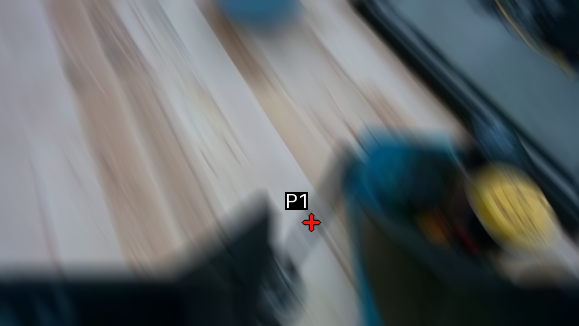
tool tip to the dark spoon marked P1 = 171 mm
